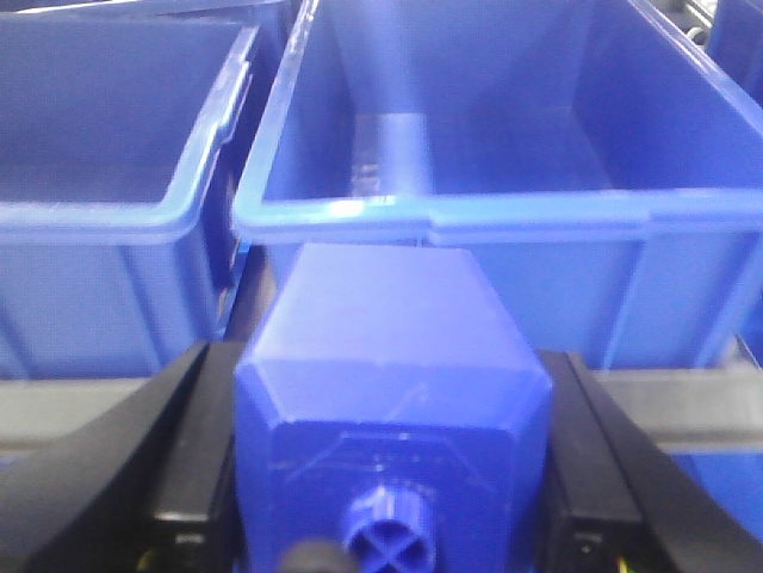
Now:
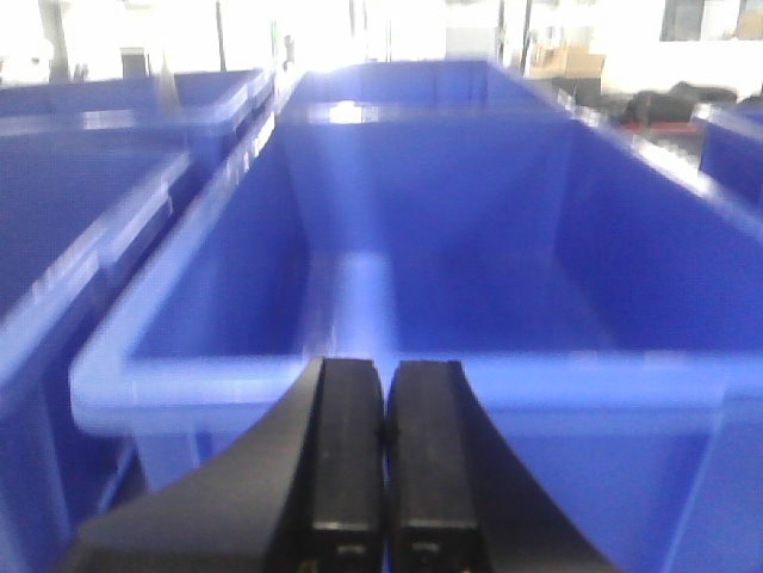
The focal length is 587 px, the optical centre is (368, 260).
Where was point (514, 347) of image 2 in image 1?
[529, 189]
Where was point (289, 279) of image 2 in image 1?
[339, 136]
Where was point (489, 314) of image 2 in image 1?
[510, 162]
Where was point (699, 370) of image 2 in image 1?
[639, 197]
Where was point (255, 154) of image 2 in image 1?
[311, 21]
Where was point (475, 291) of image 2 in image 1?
[499, 143]
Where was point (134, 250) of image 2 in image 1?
[234, 118]
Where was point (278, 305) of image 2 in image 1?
[333, 158]
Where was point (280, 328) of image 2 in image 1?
[336, 178]
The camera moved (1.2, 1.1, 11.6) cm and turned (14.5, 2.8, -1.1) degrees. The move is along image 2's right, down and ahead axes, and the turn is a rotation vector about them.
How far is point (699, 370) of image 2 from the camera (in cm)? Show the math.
In image 1: (639, 197)
Lens distortion: small
Without the rotation = (639, 197) rotated by (-14.5, -2.8, 1.1) degrees = (606, 351)
Parallax in x = 606 − 699 = -93 px
Pixels from centre = 606 − 368 = 238 px
Depth = (focal length × move right − pixels from centre × move ahead) / parallax = (587 × 1.2 − 238 × 11.6) / (-93) = (704.4 − 2760.8) / (-93) = -2056.4 / (-93) = 22.1 cm
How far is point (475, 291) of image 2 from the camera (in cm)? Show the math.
In image 1: (499, 143)
Lens distortion: small
Without the rotation = (499, 143) rotated by (-14.5, -2.8, 1.1) degrees = (468, 296)
Parallax in x = 468 − 475 = -7 px, too small to triangulate
Estimated depth ≈ 60.6 cm
